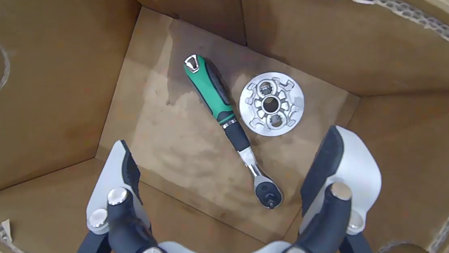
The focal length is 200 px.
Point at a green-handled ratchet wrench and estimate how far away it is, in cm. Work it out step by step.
Pixel: (199, 68)
Opposite edges: (192, 55), (277, 206)
Apparent size = √((277 − 192)² + (206 − 55)²) = 173 px
Physical size ≈ 19.9 cm
Depth = focal length × physical size ÷ apparent size = 200 × 19.9 ÷ 173 = 23.0 cm
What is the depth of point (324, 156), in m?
0.089
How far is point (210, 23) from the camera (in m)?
0.204
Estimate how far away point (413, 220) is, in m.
0.104
